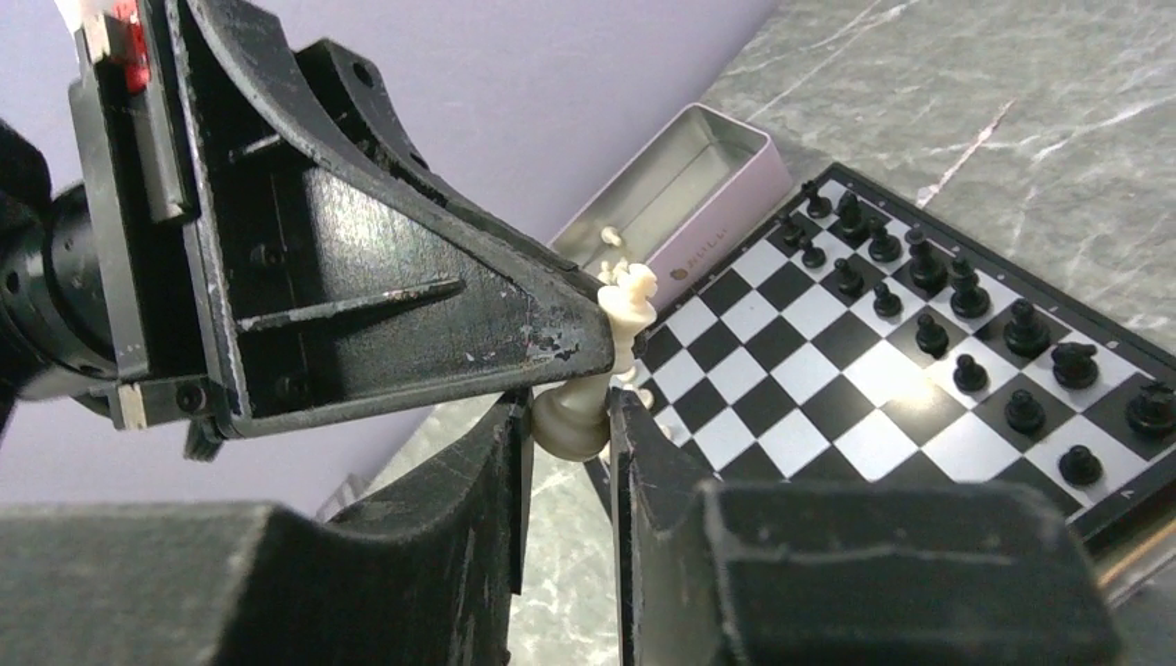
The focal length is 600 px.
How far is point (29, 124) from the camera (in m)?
0.378
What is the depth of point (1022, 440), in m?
0.287
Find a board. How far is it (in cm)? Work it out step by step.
Pixel: (802, 394)
Edge pixels: (706, 276), (1128, 523)
Span in the image = sqrt((1128 - 706)^2 + (523 - 276)^2) = 489 px
True span ≈ 27.6 cm
Distance = focal length * true span / span in the image = 600 * 27.6 / 489 = 33.9 cm
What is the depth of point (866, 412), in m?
0.336
